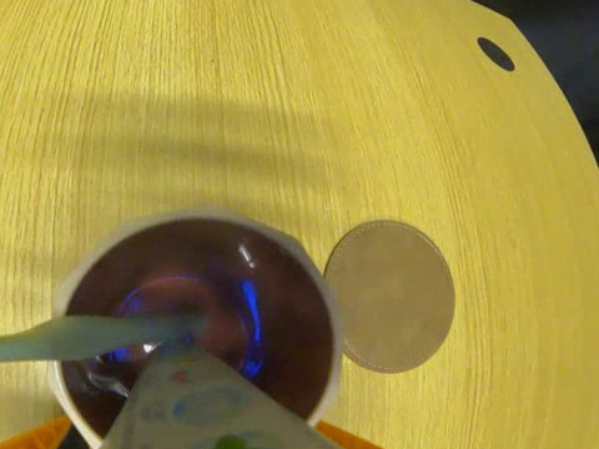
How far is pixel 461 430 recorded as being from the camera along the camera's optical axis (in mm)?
273

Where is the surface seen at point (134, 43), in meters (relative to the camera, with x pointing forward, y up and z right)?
(0.259, 0.163, -0.114)

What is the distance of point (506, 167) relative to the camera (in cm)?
37.8

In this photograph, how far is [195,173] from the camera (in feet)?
0.801

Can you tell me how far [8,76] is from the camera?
216 millimetres

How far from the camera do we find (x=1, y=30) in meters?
0.222

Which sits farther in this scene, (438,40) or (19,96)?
(438,40)

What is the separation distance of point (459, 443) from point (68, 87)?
435mm

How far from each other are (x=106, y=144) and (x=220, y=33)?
147 mm

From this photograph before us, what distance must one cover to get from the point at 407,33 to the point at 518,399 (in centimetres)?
43.1

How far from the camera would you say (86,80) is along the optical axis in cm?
23.7

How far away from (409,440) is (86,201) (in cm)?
29.6

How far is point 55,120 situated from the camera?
0.222m

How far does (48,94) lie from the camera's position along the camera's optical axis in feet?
0.736

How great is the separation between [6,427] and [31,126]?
22.1 cm

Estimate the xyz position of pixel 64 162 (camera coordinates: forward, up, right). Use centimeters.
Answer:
(21.7, 4.8, -14.4)

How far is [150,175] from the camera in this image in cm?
23.3

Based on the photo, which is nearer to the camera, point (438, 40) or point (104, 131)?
point (104, 131)

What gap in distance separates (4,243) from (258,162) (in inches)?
6.84

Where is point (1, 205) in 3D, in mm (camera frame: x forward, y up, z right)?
(194, 19, -178)
